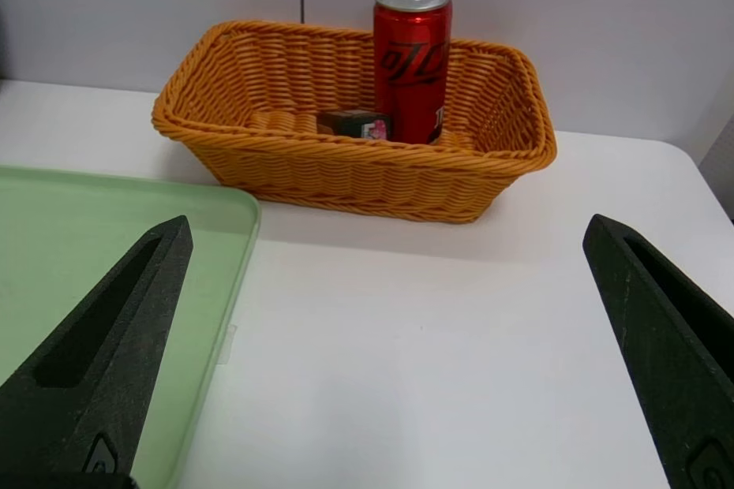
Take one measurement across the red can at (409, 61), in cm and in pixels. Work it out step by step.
True size ≈ 5.2 cm
Opposite edges: (375, 61), (447, 61)
Size in the image = 447 - 375 = 72 px
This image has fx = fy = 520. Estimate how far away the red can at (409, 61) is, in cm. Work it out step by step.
Distance = focal length * true size / size in the image = 520 * 5.2 / 72 = 37.6 cm
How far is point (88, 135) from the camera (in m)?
0.50
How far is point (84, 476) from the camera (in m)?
0.06
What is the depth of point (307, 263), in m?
0.39
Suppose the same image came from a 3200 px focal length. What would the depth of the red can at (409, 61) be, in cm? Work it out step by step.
Distance = focal length * true size / size in the image = 3200 * 5.2 / 72 = 231.1 cm
